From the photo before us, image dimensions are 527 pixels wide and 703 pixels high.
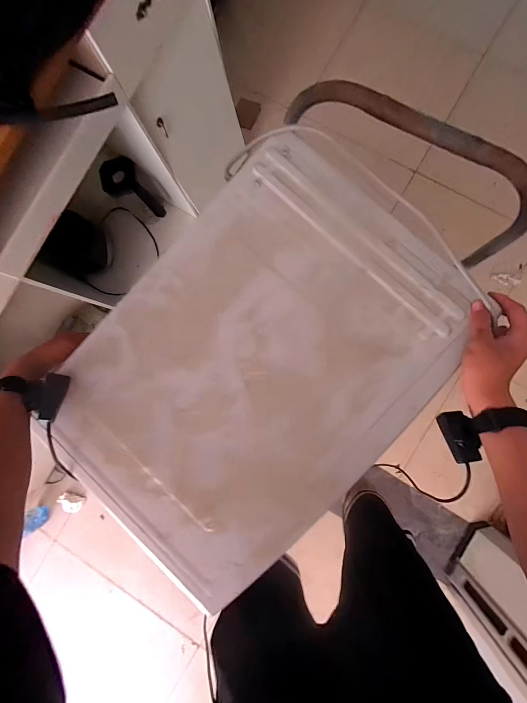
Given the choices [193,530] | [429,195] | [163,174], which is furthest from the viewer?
[429,195]

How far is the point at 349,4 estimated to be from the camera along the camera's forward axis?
1.167 meters

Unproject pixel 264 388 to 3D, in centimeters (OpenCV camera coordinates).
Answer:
(0.2, 5.5, 42.6)

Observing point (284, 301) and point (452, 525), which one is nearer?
point (284, 301)

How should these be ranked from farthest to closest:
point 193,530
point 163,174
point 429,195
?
point 429,195, point 163,174, point 193,530

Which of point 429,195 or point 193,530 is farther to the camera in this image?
point 429,195

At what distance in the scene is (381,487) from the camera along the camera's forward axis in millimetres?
1185

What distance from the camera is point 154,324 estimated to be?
439 mm

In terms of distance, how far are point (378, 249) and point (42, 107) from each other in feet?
2.285

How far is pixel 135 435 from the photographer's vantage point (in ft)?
1.423

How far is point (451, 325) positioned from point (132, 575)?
151.0 cm

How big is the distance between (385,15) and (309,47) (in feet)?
1.027

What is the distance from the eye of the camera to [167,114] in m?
0.846

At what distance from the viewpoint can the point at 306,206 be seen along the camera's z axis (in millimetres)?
438

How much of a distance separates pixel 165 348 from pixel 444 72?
1.758 m

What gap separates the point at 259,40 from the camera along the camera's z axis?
1205mm

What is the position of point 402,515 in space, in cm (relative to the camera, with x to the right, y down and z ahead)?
(55.9, 66.0, 116.0)

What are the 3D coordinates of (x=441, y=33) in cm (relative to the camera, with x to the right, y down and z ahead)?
(74.3, -132.5, 120.4)

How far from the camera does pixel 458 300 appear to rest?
411 millimetres

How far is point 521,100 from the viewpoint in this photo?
1277 mm

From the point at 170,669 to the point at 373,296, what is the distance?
1650 millimetres

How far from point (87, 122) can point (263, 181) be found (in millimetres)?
527

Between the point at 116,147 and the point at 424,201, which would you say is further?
the point at 424,201
